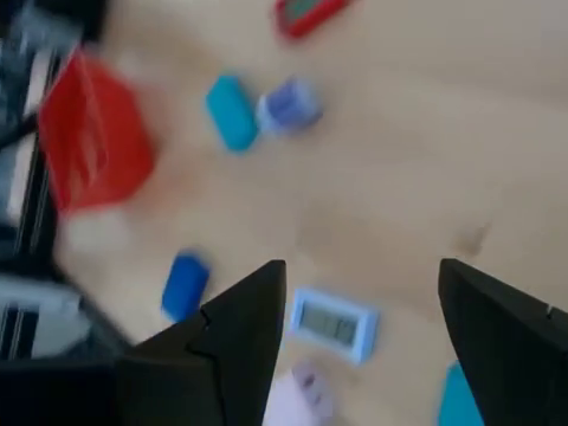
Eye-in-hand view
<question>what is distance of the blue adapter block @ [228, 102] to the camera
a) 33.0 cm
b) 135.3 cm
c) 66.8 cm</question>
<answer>a</answer>
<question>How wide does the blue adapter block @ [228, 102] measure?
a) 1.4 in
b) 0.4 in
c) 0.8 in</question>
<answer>a</answer>
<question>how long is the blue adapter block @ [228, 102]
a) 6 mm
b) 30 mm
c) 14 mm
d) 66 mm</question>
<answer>d</answer>
